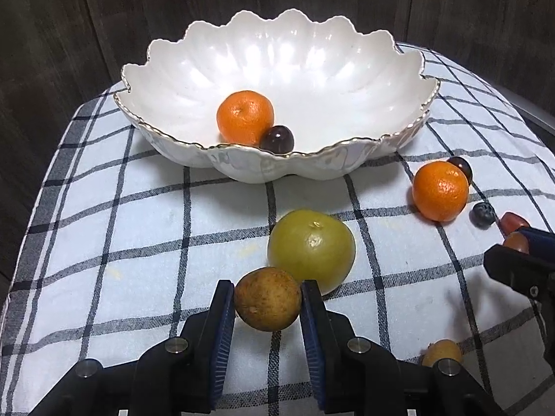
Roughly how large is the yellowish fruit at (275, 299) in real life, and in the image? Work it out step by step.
True span ≈ 2.4 cm
Edges: (234, 299), (300, 299)
Apparent span = 300 - 234 = 66 px
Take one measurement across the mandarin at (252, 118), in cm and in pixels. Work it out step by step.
True span ≈ 4.5 cm
Edges: (217, 113), (273, 121)
Apparent span = sqrt((273 - 217)^2 + (121 - 113)^2) = 57 px
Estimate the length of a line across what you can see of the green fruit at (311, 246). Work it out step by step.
True span ≈ 4.5 cm
Edges: (274, 227), (351, 267)
Apparent span = sqrt((351 - 274)^2 + (267 - 227)^2) = 87 px
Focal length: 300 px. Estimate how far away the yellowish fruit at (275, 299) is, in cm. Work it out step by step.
Depth = focal length * true span / apparent span = 300 * 2.4 / 66 = 10.9 cm
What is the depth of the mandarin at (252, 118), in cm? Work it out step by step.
Depth = focal length * true span / apparent span = 300 * 4.5 / 57 = 23.7 cm
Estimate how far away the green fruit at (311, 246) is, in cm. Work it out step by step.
Depth = focal length * true span / apparent span = 300 * 4.5 / 87 = 15.5 cm
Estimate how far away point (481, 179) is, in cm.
21.8
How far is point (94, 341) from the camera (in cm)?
15.2
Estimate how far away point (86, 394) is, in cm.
5.3
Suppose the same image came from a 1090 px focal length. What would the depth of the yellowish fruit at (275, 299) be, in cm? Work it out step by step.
Depth = focal length * true span / apparent span = 1090 * 2.4 / 66 = 39.6 cm
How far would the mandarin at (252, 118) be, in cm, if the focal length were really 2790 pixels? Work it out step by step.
Depth = focal length * true span / apparent span = 2790 * 4.5 / 57 = 220.3 cm
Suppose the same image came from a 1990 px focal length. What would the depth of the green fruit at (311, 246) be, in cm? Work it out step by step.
Depth = focal length * true span / apparent span = 1990 * 4.5 / 87 = 102.9 cm
